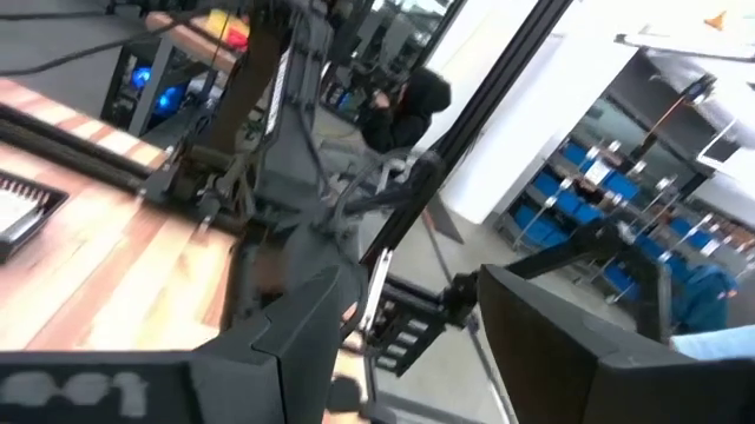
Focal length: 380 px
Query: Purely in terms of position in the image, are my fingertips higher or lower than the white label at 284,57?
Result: lower
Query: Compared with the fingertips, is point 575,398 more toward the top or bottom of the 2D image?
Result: bottom
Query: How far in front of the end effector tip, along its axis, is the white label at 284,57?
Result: about 31 cm
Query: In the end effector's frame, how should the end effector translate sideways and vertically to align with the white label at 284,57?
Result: left: 11 cm; up: 7 cm
